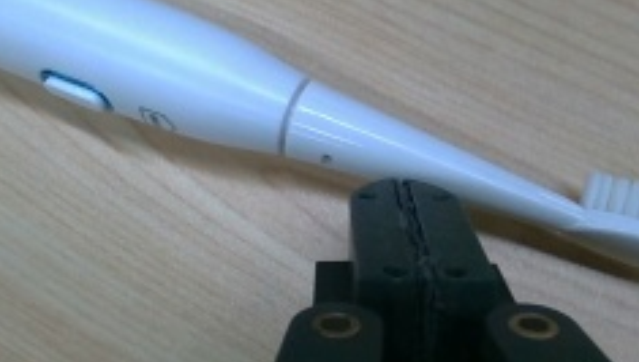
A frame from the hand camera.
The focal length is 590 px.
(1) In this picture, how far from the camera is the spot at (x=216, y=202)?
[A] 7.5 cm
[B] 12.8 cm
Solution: [B]
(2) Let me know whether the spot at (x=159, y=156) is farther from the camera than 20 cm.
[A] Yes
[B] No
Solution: [B]
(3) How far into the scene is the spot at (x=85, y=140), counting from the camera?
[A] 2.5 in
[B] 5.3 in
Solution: [B]
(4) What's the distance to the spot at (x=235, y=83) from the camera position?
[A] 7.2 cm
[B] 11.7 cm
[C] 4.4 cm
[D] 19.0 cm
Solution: [B]
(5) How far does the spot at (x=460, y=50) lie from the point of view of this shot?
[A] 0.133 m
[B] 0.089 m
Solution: [A]
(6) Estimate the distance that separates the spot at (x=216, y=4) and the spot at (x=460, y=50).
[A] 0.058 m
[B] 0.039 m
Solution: [A]
